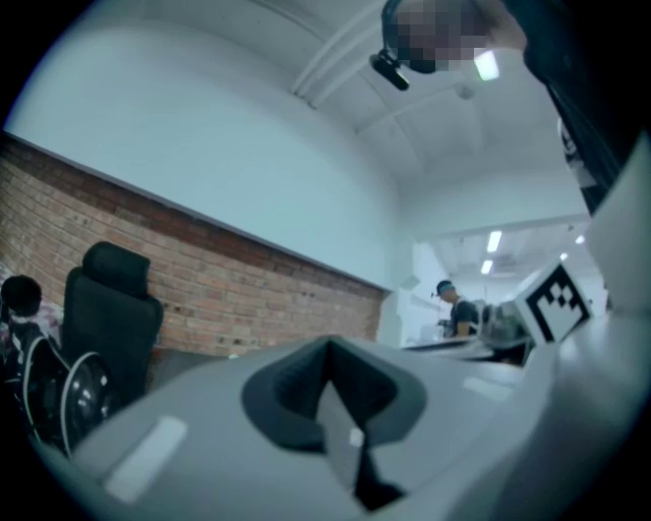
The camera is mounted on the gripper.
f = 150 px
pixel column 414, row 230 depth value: 174.1 centimetres
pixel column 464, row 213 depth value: 135.3 centimetres
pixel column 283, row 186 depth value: 82.2 centimetres
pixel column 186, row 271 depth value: 57.8 centimetres
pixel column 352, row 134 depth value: 141.4 centimetres
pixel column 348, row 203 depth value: 121.4 centimetres
